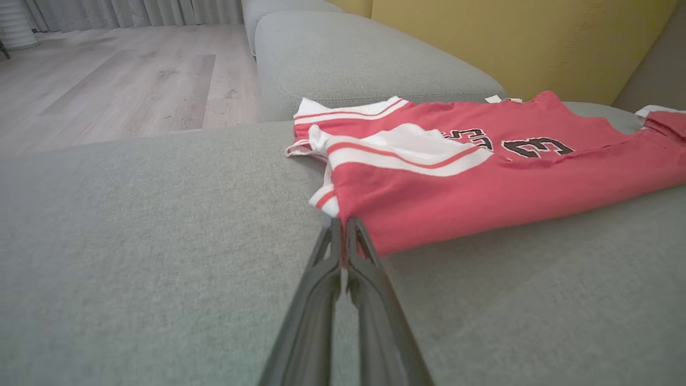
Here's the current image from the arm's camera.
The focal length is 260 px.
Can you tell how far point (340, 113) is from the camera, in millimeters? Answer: 302 mm from the camera.
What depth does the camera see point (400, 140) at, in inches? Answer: Approximately 9.2 in.
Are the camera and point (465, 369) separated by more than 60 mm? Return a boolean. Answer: True
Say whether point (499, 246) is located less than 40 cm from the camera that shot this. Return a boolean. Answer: True
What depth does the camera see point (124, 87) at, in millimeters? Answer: Depth: 1331 mm.
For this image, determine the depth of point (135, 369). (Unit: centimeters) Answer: 11.2 cm.
